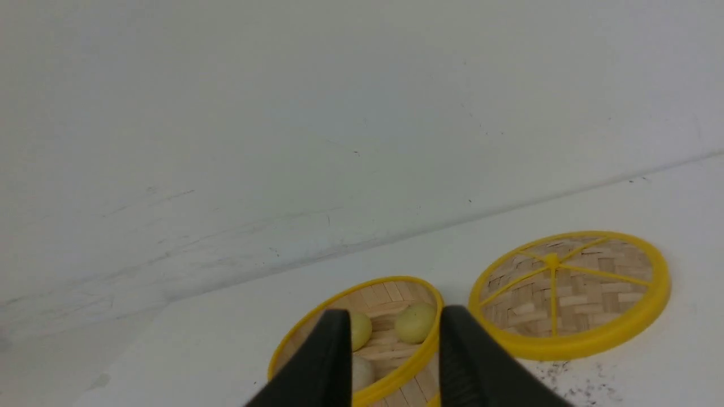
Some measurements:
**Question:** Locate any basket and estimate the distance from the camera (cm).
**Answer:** (390, 381), 49.6 centimetres

